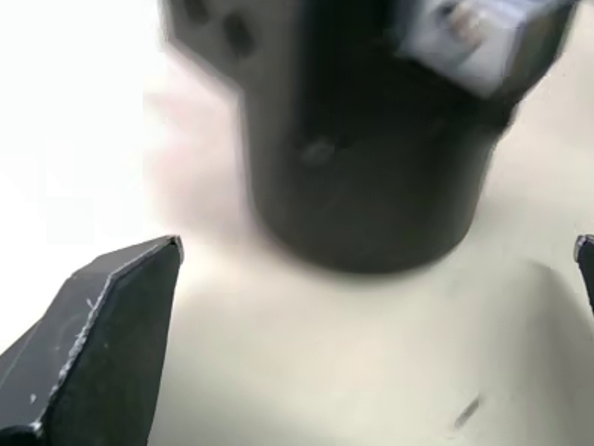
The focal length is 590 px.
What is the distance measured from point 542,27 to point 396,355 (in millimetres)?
57

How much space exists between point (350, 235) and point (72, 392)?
5.5 centimetres

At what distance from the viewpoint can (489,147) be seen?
0.324ft

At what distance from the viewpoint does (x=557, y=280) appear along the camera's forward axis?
0.357 ft

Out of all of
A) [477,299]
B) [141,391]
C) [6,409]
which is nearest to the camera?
[6,409]

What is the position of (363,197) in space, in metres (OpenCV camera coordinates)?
(0.011, -0.004, 0.098)

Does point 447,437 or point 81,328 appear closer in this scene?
point 81,328

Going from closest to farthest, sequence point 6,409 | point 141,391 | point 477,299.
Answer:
1. point 6,409
2. point 141,391
3. point 477,299

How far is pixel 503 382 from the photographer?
0.313 ft

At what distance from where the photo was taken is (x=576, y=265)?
0.365ft

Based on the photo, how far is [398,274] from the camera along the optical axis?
0.363ft

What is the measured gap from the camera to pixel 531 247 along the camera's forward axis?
0.114 m

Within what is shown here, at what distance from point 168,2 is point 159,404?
0.209 feet

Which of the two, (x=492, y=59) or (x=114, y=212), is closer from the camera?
(x=492, y=59)

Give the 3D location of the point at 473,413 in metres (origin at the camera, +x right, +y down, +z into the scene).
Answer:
(0.028, 0.030, 0.092)

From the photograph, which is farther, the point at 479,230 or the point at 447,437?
the point at 479,230

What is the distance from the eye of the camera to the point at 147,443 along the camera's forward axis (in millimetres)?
88

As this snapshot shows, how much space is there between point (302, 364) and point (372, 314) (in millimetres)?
16

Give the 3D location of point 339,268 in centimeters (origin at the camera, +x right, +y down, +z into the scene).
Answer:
(0.8, 0.8, 11.1)

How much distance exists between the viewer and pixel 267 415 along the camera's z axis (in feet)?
0.303

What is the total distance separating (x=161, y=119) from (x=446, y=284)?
7.6cm

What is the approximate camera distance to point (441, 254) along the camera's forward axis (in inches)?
4.43
